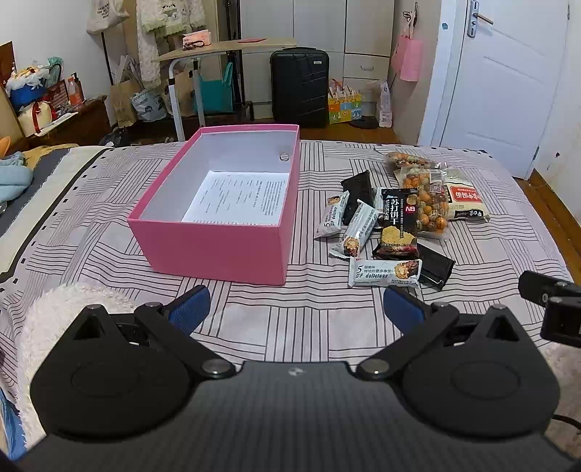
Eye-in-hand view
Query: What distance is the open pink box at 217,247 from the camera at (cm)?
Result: Roughly 31.3 centimetres.
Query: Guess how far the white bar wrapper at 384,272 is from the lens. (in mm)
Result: Estimated at 326 millimetres.
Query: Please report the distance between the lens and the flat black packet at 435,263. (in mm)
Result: It's roughly 335 millimetres from the lens.
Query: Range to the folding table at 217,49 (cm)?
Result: Somewhere near 86.4 centimetres.
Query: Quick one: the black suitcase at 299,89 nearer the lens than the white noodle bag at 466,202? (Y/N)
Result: N
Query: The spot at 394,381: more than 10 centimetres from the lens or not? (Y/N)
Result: N
